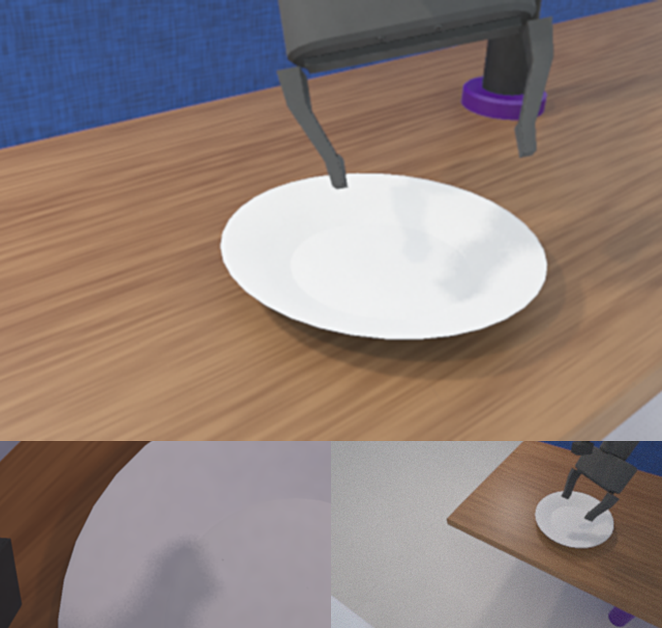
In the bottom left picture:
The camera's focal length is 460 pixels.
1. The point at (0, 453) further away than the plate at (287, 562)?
yep
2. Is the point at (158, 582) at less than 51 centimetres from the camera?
yep
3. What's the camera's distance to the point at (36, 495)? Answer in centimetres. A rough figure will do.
Measured from the camera, the point at (36, 495) is 26 centimetres away.
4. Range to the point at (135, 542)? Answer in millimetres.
From the lens, the point at (135, 542) is about 226 millimetres away.
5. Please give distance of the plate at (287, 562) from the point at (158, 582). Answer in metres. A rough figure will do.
The plate at (287, 562) and the point at (158, 582) are 0.06 metres apart.
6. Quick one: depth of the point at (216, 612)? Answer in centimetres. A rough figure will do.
The z-distance from the camera to the point at (216, 612) is 22 centimetres.
